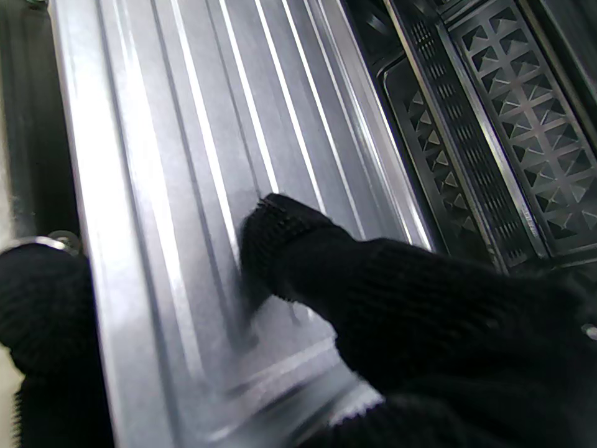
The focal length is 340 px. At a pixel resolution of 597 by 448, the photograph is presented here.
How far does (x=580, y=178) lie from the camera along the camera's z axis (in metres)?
0.25

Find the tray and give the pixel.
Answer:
(181,187)

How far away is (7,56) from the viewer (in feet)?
0.43

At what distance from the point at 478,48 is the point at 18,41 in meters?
0.32

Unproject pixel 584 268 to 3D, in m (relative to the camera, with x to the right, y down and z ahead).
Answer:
(0.199, 0.031, 0.251)

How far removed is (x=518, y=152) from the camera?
27.7 cm

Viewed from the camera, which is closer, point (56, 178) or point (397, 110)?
point (56, 178)

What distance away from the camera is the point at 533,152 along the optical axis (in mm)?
271

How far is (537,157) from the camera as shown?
0.27m

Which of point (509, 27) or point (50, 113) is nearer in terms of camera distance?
point (50, 113)

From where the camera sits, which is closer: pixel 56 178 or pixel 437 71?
pixel 56 178

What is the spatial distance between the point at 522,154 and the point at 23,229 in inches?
12.65

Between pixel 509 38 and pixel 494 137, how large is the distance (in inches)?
3.03

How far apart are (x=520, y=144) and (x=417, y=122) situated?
0.08 m

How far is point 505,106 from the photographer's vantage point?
0.923ft

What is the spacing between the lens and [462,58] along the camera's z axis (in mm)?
300

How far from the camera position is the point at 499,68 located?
0.28 metres

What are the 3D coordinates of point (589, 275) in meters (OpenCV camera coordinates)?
(0.200, 0.035, 0.248)
